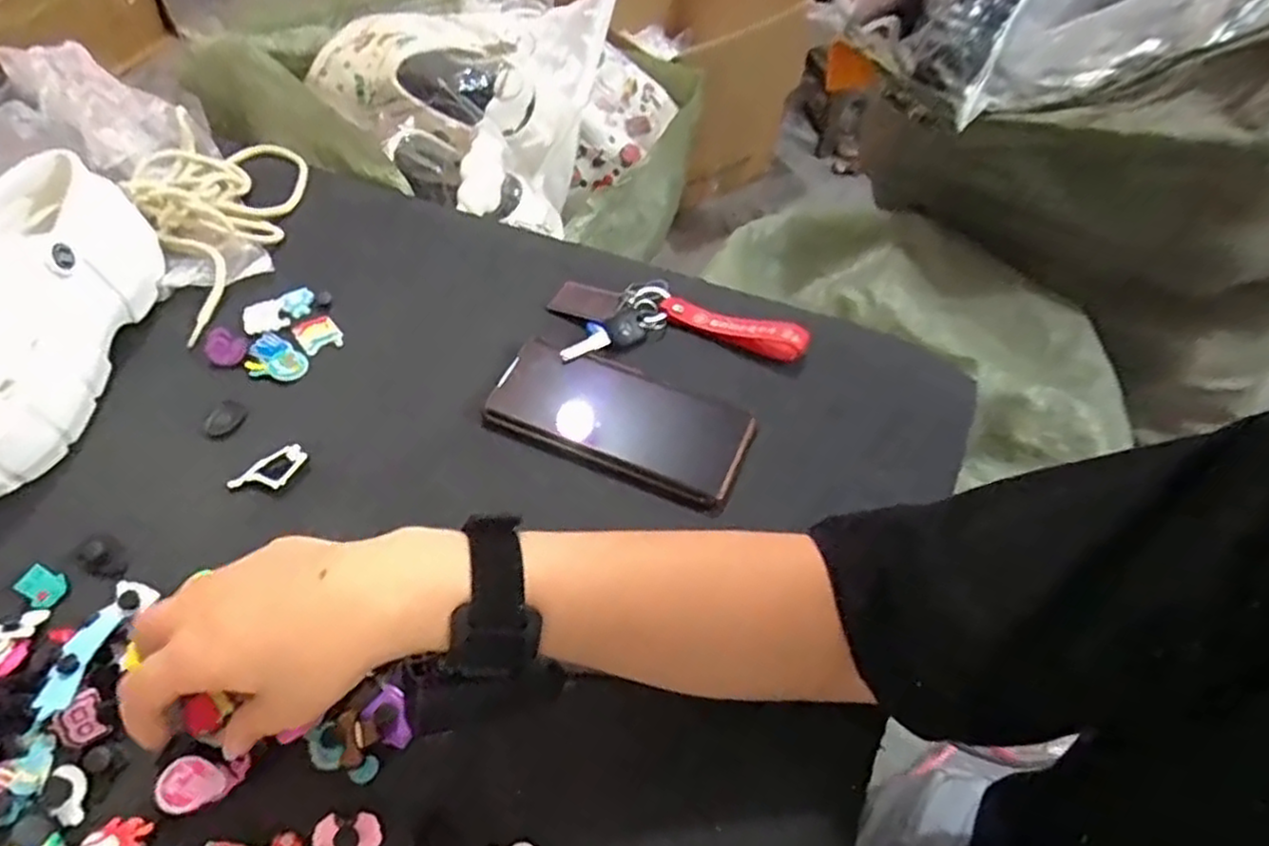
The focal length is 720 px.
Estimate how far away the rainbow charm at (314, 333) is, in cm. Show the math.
Edges: (295, 341), (339, 327)
True span ≈ 3.2 cm
Span in pixels = √((339 − 295)² + (341 − 327)²) = 46 px
Depth = focal length × true span / span in pixels = 720 × 3.2 / 46 = 50.1 cm
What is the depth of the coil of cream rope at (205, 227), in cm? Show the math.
Edges: (179, 112), (191, 348)
True span ≈ 18.4 cm
Span in pixels = √((191 − 179)² + (348 − 112)²) = 236 px
Depth = focal length × true span / span in pixels = 720 × 18.4 / 236 = 56.1 cm
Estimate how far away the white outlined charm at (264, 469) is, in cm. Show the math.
Edges: (230, 491), (300, 445)
True span ≈ 5.2 cm
Span in pixels = √((300 − 230)² + (491 − 445)²) = 84 px
Depth = focal length × true span / span in pixels = 720 × 5.2 / 84 = 44.6 cm
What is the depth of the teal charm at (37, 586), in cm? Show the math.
Edges: (30, 608), (65, 574)
True span ≈ 2.7 cm
Span in pixels = √((65 − 30)² + (608 − 574)²) = 49 px
Depth = focal length × true span / span in pixels = 720 × 2.7 / 49 = 39.7 cm
